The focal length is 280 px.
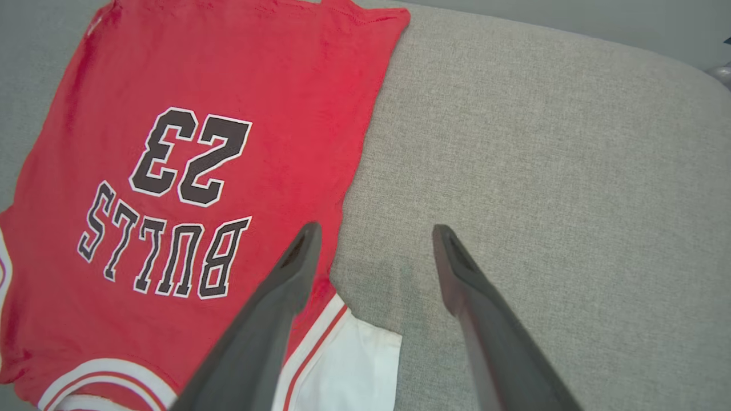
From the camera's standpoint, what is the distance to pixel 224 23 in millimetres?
278

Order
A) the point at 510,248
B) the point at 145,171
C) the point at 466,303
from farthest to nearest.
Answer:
the point at 145,171, the point at 510,248, the point at 466,303

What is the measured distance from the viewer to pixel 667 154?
0.232 m

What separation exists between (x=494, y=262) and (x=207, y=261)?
22.6cm

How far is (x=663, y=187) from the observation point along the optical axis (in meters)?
0.226

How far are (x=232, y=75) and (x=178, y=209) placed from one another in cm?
13.3

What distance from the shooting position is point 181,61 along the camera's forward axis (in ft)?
0.873

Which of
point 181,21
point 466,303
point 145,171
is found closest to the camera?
point 466,303

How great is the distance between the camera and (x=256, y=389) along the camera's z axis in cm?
5.6

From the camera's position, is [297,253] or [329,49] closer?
[297,253]

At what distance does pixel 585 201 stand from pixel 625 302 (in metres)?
0.082

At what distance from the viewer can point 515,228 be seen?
219mm

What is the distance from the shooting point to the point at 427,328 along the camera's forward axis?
0.680 ft

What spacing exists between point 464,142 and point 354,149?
0.303 feet

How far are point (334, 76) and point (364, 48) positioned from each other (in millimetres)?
42

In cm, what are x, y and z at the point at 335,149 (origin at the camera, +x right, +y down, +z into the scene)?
(-2.5, -4.7, 23.6)

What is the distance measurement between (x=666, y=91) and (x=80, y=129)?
557 mm

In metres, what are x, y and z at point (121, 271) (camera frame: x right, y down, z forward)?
(-0.203, 0.056, 0.227)

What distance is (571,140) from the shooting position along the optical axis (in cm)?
23.5

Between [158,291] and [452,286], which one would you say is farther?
[158,291]

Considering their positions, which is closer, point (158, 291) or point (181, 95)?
point (158, 291)

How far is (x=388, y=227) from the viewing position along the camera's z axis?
0.222m

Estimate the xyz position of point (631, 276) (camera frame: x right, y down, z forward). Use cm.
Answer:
(20.7, 5.6, 21.1)
